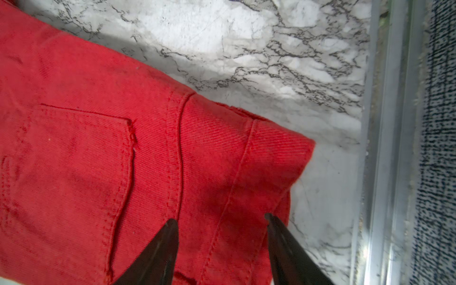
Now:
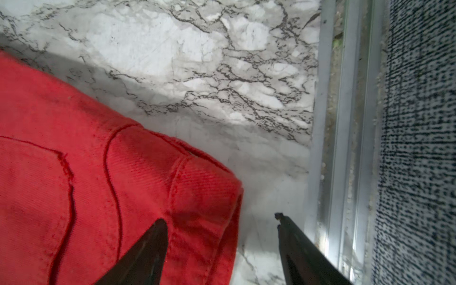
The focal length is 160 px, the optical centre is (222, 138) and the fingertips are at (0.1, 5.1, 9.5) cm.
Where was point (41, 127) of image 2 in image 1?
[110, 96]
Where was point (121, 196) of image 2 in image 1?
[188, 158]
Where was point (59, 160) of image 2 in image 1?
[128, 126]
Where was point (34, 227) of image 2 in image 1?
[96, 192]
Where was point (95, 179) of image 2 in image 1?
[163, 142]
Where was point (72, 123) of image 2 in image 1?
[143, 90]
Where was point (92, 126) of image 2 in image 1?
[166, 91]
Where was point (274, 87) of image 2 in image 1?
[324, 62]
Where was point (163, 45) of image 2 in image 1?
[214, 24]
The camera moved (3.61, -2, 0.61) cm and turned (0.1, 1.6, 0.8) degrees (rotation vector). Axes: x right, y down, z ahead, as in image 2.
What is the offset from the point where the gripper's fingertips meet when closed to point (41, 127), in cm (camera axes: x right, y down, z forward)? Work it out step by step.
In image 1: (110, 96)
Lens distortion: small
Corrected for the turn = (110, 96) rotated by (-0.1, -1.6, -0.8) degrees = (103, 97)
Disparity in x = 103 − 41 = 62 px
Pixels from centre = 103 − 222 = -119 px
Depth = (focal length × move right − pixels from centre × move ahead) / disparity = (160 × 3.61 − (-119) × 0.61) / 62 = (577.6 − (-72.59)) / 62 = 650.19 / 62 = 10.5 cm
Right of the camera = (x − centre x) × depth / focal length = (41 − 222) × 10.5 / 160 = -11.9 cm
Down from the camera = (y − centre y) × depth / focal length = (127 − 138) × 10.5 / 160 = -0.7 cm
From the fingertips = (right, down, depth) − fingertips = (-11.9, -0.7, 10.5) − (0.1, 5.1, 9.5) = (-12.0, -5.8, 1.0) cm
Would closing now pinch that exact spot? no
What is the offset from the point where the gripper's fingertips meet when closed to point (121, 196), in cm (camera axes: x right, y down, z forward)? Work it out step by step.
In image 1: (188, 158)
Lens distortion: small
Corrected for the turn = (188, 158) rotated by (-0.1, -1.6, -0.8) degrees = (184, 159)
Disparity in x = 184 − 121 = 63 px
Pixels from centre = 184 − 222 = -38 px
Depth = (focal length × move right − pixels from centre × move ahead) / disparity = (160 × 3.61 − (-38) × 0.61) / 63 = (577.6 − (-23.18)) / 63 = 600.78 / 63 = 9.5 cm
Right of the camera ≈ -6.0 cm
Down from the camera ≈ 3.2 cm
From the fingertips = (right, down, depth) − fingertips = (-6.0, 3.2, 9.5) − (0.1, 5.1, 9.5) = (-6.1, -1.9, 0.0) cm
Would closing now pinch that exact spot? no
